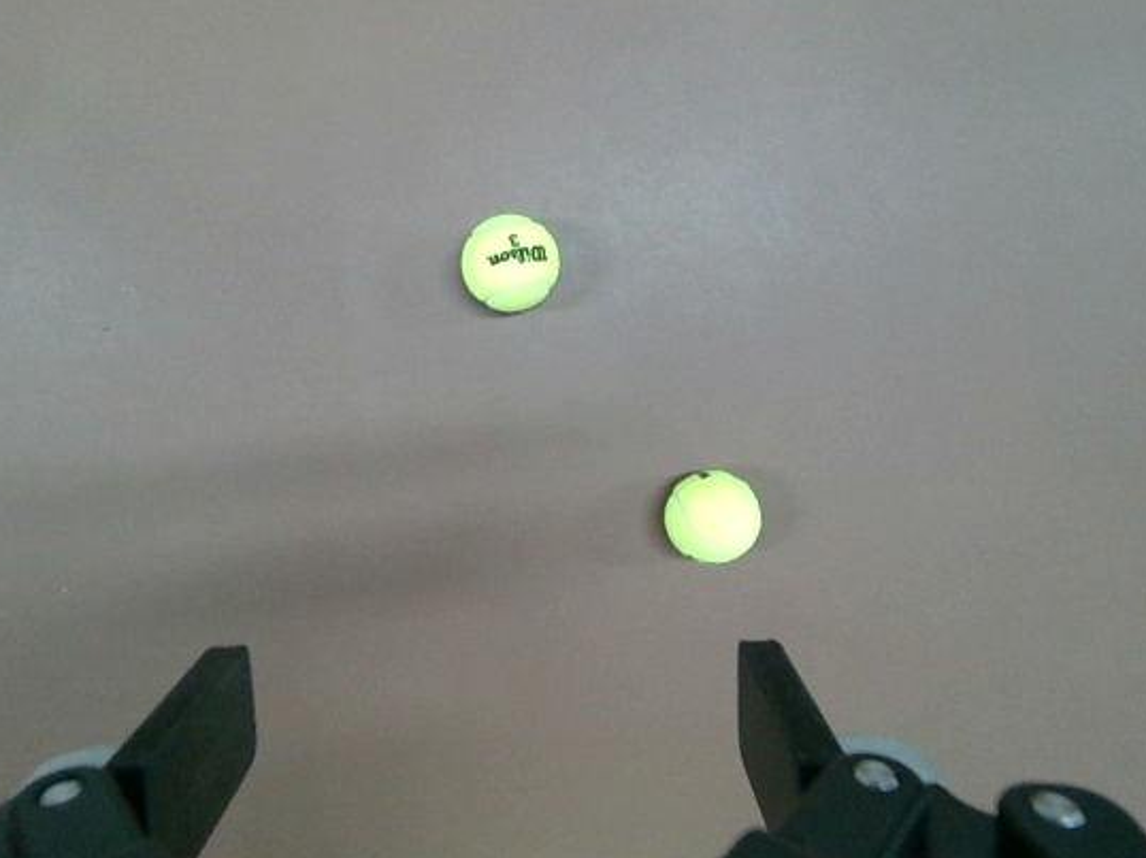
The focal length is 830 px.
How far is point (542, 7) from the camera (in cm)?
60.5
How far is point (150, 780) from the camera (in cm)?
11.3
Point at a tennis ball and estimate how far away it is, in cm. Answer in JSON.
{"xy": [510, 258], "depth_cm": 55.5}
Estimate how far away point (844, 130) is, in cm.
61.3
